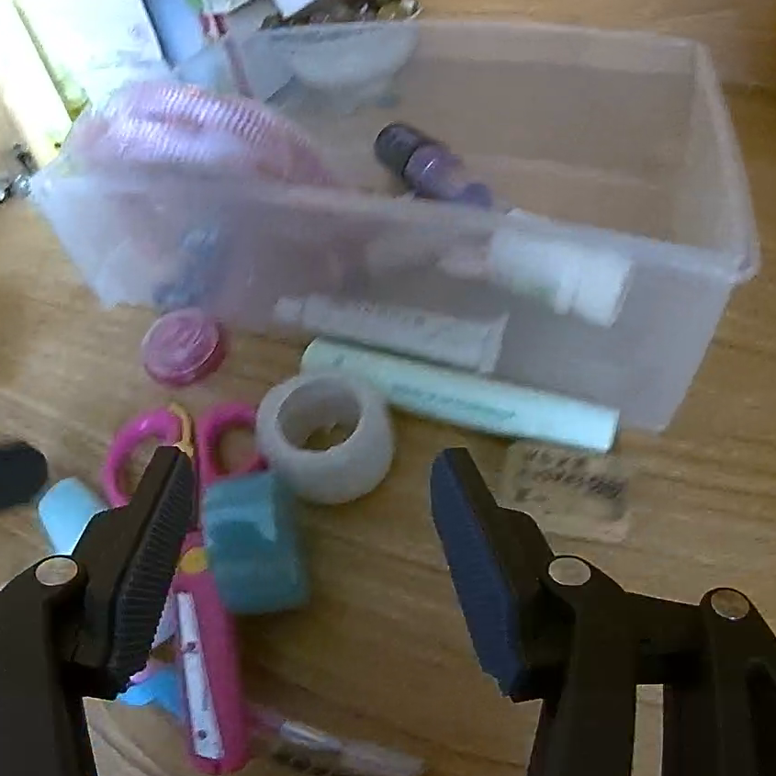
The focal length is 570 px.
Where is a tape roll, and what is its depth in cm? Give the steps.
Location: (310, 403)
Opposite edges: (309, 373), (341, 503)
Apparent size = √((341 − 309)² + (503 − 373)²) = 134 px
Real size ≈ 4.1 cm
Distance = focal length × real size ÷ apparent size = 570 × 4.1 ÷ 134 = 17.4 cm
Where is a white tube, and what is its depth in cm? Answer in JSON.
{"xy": [398, 329], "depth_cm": 18.3}
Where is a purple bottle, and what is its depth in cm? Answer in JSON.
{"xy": [418, 159], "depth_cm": 23.6}
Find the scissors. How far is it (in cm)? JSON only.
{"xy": [208, 669], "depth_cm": 11.9}
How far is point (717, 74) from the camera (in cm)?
29.1
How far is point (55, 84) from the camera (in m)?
0.358
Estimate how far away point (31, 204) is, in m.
0.396
